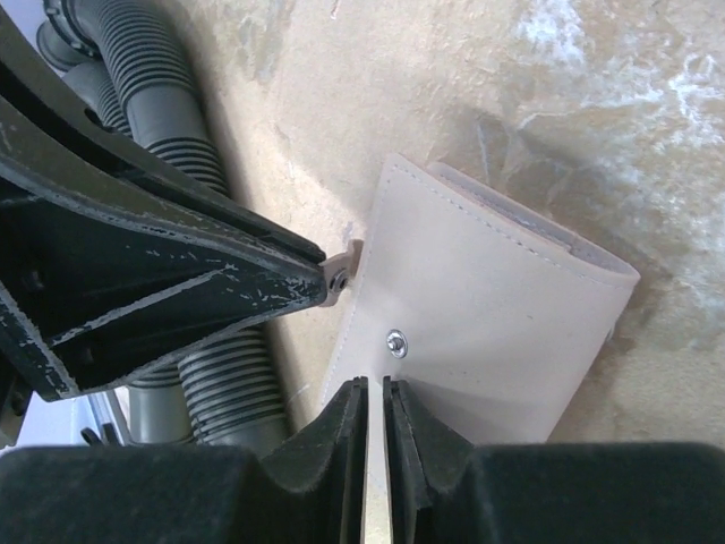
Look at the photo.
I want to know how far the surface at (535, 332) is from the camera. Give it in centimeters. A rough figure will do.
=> 12 cm
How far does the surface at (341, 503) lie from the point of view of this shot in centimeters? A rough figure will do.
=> 8 cm
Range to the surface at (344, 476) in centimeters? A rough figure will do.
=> 9 cm
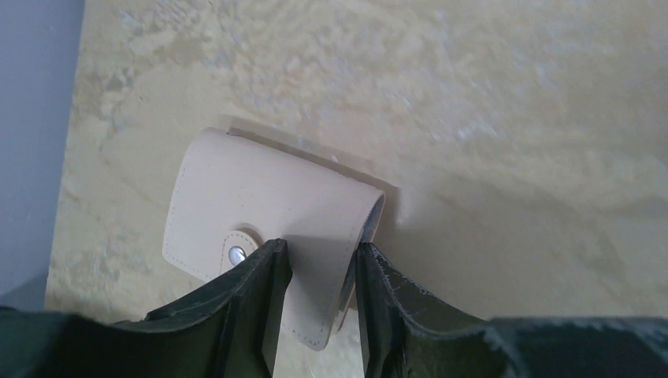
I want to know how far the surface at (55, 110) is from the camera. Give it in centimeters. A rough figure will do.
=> 29 cm
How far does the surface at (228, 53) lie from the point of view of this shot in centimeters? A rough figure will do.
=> 20 cm
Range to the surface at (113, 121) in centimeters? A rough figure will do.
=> 25 cm
